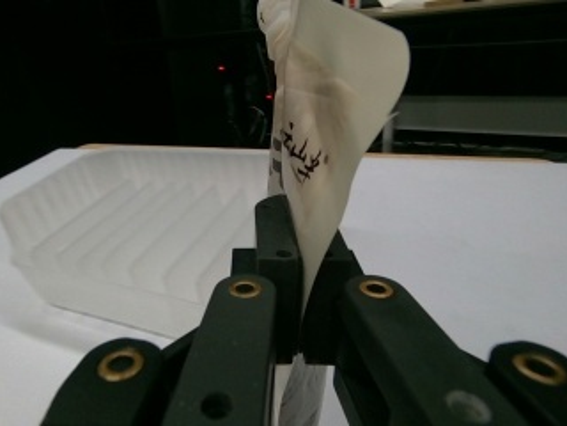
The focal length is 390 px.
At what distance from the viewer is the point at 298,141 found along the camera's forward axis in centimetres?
8.5

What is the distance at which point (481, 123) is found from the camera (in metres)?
1.643

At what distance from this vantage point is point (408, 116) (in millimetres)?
1714

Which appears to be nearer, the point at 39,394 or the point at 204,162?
the point at 39,394

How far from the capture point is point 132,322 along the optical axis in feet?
0.919

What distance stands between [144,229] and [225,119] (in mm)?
1676

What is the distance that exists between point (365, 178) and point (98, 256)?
308 mm

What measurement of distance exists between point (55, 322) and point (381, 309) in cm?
31.9

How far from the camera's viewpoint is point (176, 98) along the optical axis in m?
1.575

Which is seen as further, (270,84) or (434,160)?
(270,84)

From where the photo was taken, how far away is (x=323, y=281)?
8.3cm

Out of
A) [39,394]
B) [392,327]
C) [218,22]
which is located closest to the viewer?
[392,327]

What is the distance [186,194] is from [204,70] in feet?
4.921

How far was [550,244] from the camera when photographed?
0.331 m

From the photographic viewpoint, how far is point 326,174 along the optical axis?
79 mm

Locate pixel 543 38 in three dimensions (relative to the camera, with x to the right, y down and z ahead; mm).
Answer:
(936, -632, 1459)

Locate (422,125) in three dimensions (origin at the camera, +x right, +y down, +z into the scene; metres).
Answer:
(0.599, -0.380, 1.714)

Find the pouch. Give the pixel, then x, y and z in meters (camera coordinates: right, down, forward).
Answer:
(323, 125), at (0.008, -0.018, 0.079)
